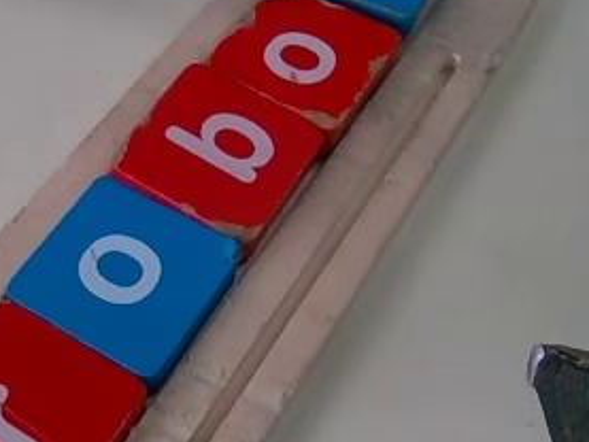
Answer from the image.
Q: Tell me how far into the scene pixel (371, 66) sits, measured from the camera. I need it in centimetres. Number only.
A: 18.2
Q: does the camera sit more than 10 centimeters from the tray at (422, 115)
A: yep
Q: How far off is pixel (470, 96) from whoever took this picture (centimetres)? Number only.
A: 19.4
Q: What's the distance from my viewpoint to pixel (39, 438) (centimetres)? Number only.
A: 12.9
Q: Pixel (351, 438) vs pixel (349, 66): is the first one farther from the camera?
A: nope
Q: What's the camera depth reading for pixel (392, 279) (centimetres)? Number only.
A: 17.1
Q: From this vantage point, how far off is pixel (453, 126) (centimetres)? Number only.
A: 18.8
